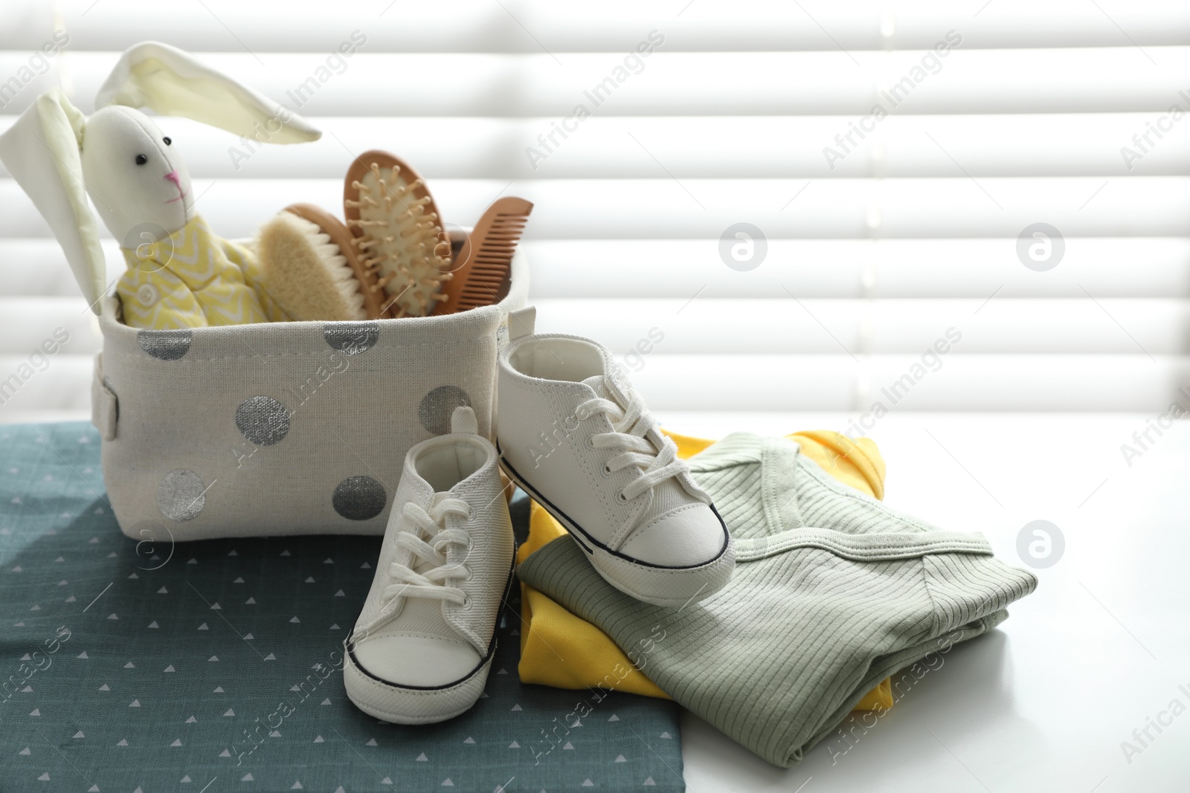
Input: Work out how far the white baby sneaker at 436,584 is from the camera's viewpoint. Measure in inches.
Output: approximately 16.8 inches
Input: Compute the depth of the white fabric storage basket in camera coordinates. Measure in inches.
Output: approximately 18.9 inches
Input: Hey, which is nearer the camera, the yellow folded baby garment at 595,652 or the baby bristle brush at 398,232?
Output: the yellow folded baby garment
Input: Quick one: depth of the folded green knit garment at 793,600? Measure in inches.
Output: approximately 17.6 inches
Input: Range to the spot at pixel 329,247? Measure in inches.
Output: approximately 20.0 inches
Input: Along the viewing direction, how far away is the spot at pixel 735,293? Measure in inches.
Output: approximately 27.3 inches
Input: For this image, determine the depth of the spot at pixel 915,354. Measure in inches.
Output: approximately 27.8 inches
